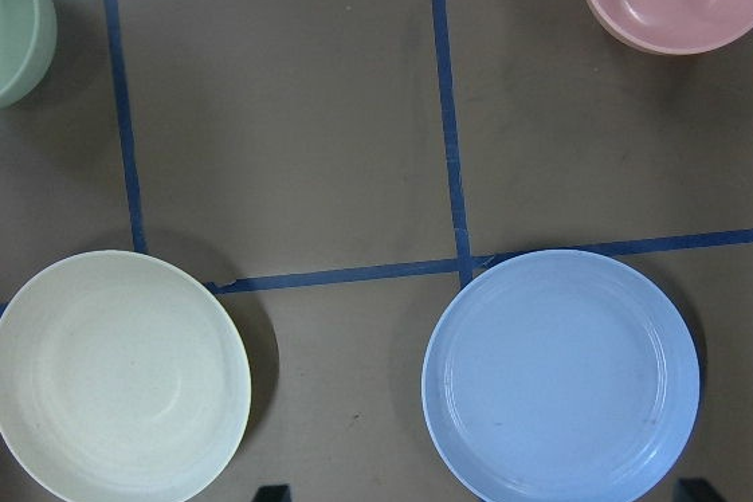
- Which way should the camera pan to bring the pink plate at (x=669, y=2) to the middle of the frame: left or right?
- right
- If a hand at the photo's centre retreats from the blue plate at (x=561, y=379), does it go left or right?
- left
